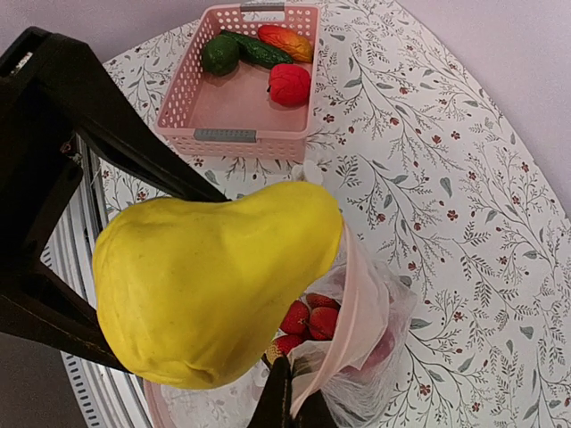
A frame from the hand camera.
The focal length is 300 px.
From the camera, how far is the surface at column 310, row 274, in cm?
Approximately 9.1 cm.
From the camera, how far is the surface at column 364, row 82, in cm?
Approximately 47.7 cm.
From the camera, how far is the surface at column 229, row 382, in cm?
Approximately 8.4 cm.
